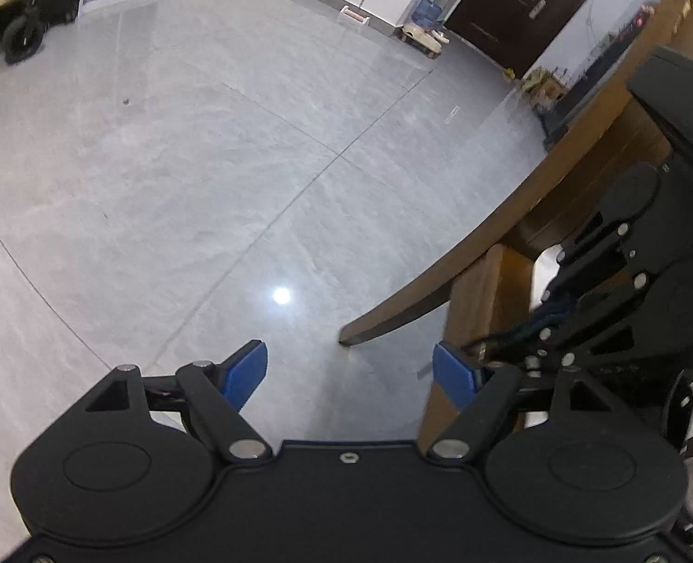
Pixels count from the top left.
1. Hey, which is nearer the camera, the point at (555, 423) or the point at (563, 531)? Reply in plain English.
The closer one is the point at (563, 531).
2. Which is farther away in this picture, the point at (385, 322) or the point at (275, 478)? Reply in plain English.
The point at (385, 322) is more distant.
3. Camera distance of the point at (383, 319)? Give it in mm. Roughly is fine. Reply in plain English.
Around 656 mm.
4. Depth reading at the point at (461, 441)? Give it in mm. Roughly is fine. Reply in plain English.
It's 63 mm away.
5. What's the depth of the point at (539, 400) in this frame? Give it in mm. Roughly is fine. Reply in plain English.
88 mm from the camera.
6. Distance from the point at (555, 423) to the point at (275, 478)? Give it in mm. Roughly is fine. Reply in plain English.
Roughly 59 mm in a straight line.
